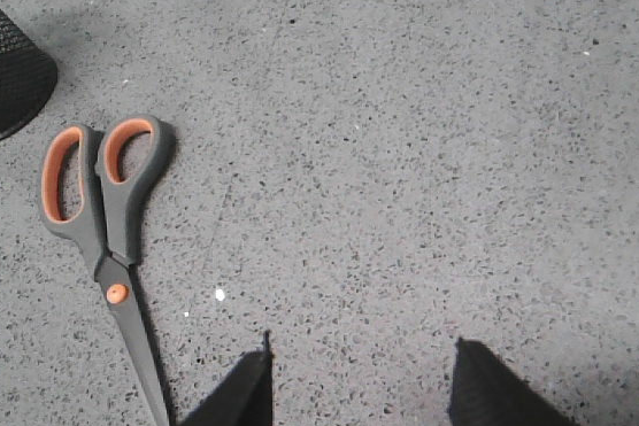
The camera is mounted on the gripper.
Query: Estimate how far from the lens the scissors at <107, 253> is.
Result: 28.7 cm
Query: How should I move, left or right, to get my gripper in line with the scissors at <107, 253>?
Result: Left
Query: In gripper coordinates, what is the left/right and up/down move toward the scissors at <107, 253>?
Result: 12.8 cm left, 3.8 cm down
